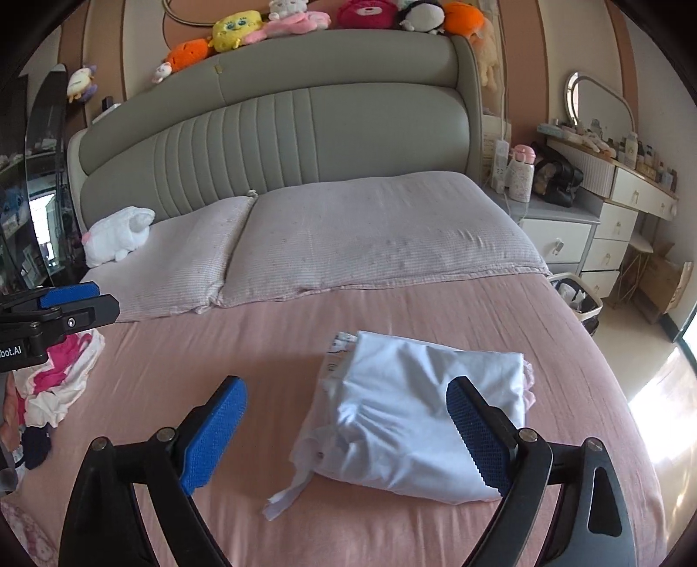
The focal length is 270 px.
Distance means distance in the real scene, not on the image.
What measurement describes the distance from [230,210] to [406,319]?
22.19 inches

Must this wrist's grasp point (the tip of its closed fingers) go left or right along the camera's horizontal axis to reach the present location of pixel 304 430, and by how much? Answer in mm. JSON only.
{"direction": "left", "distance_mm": 48}

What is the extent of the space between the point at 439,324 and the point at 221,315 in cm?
38.9

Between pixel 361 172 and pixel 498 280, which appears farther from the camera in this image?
pixel 361 172

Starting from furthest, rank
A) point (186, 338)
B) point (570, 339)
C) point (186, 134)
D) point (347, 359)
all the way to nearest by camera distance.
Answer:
point (186, 134)
point (186, 338)
point (570, 339)
point (347, 359)

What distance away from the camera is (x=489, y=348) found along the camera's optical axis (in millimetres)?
355

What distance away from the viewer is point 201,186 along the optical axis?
0.67 meters

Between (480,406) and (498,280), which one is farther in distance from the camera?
(498,280)

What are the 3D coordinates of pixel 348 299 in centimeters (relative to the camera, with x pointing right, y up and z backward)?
(-0.1, 0.4, -47.1)

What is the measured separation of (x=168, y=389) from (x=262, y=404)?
0.588ft

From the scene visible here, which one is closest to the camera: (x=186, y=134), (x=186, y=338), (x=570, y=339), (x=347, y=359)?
(x=347, y=359)

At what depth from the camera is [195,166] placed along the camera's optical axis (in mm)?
632

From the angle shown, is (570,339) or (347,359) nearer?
(347,359)

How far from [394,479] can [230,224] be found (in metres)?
0.66

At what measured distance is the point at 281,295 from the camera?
472 millimetres

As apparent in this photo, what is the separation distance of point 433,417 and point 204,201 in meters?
0.82

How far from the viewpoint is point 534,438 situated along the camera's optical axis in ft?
0.21

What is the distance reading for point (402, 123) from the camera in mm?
622

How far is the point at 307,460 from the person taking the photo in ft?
0.78

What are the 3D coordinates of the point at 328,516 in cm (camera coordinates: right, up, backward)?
(-2.1, -22.3, -21.3)

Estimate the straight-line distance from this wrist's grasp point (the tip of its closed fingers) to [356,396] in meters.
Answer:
0.12

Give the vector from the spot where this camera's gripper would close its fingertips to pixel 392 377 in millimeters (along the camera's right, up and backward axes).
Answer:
(41, -36, -122)

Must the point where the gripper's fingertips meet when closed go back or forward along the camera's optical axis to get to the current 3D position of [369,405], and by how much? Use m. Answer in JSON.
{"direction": "forward", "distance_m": 0.105}

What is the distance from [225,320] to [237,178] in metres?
0.46

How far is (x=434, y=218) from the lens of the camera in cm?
54.1

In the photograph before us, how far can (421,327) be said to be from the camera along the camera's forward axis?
0.40m

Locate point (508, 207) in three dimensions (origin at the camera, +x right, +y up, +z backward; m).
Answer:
(0.472, 0.280, -0.657)
